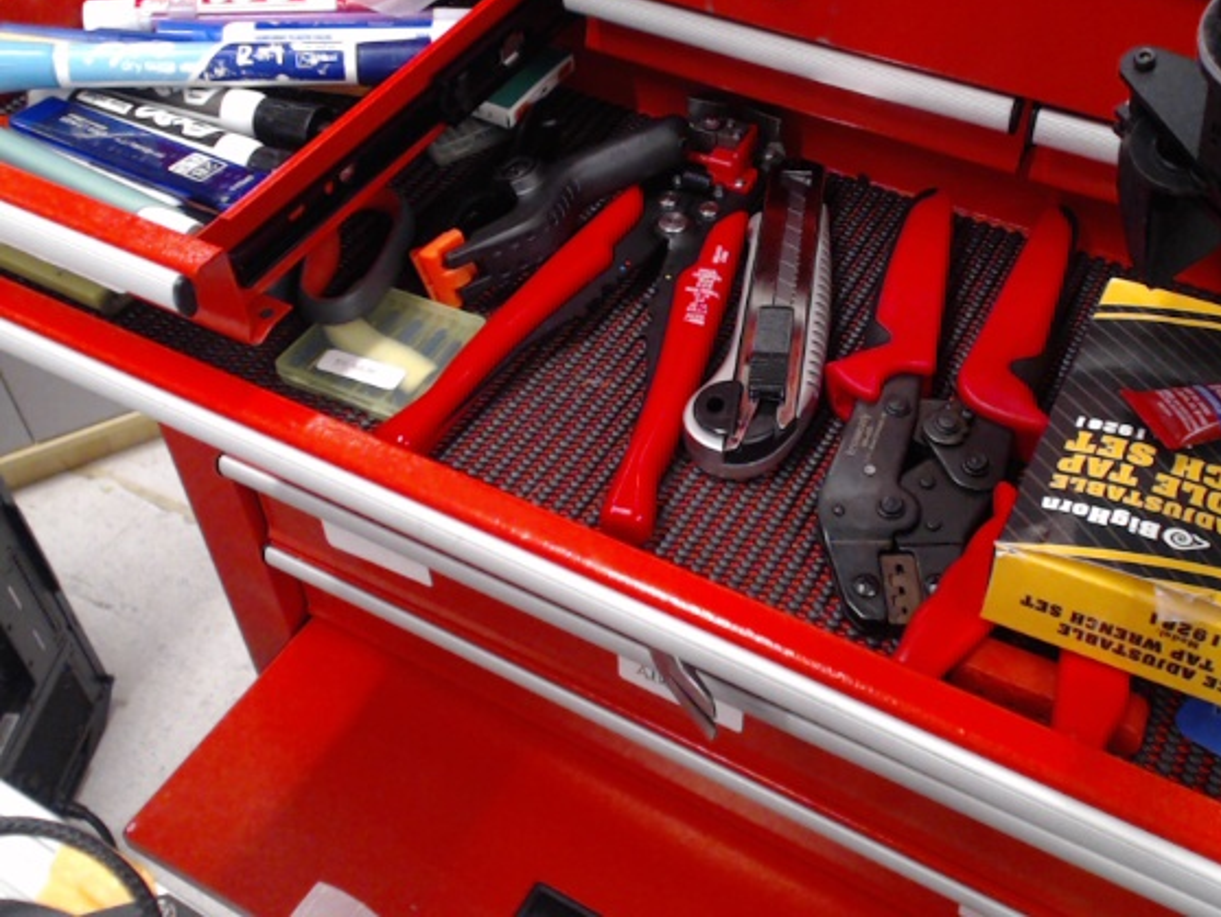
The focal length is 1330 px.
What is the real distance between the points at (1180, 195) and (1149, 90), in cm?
3.3
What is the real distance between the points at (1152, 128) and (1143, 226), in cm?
2.8
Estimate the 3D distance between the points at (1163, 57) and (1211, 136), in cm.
3.9
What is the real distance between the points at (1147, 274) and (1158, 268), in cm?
0.4
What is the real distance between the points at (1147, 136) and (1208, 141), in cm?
3.4
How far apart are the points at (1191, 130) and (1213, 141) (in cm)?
1.7
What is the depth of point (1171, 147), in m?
0.345
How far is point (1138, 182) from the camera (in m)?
0.351
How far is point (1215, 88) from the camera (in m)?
0.301
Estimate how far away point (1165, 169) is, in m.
0.347
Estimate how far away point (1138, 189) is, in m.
0.353
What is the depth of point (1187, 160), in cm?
34.7
